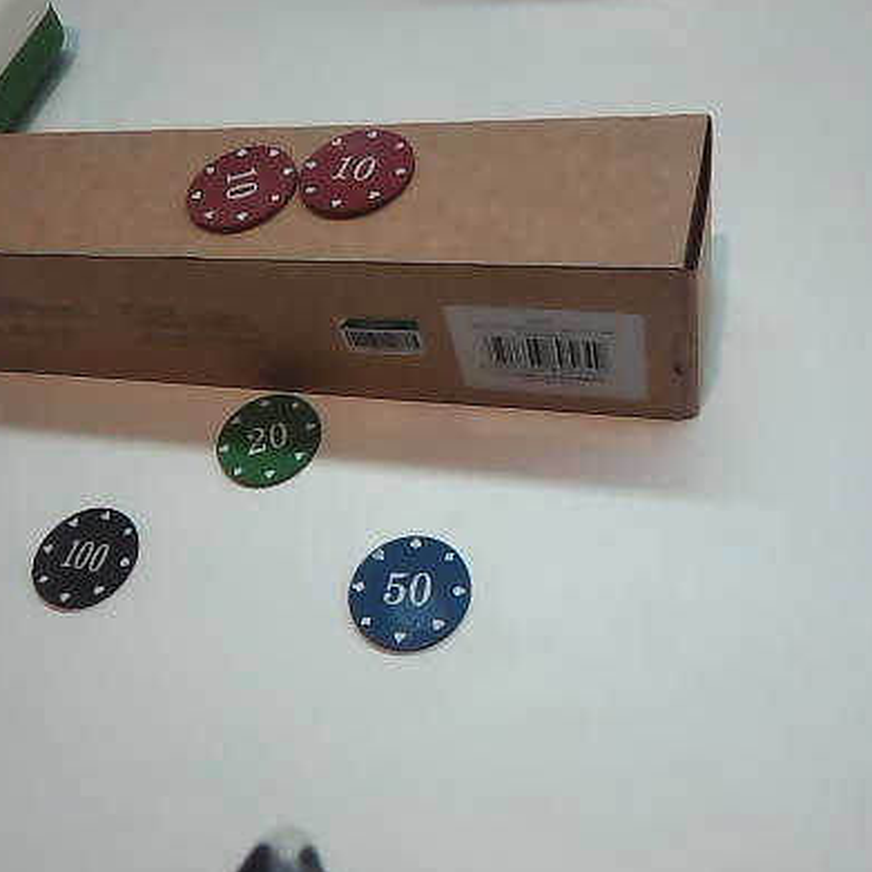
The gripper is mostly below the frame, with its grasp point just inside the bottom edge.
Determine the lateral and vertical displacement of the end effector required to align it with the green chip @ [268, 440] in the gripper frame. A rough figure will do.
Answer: left by 4 cm and down by 10 cm
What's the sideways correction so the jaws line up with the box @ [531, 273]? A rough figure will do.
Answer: right by 5 cm
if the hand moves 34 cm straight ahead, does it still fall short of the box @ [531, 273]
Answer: nope
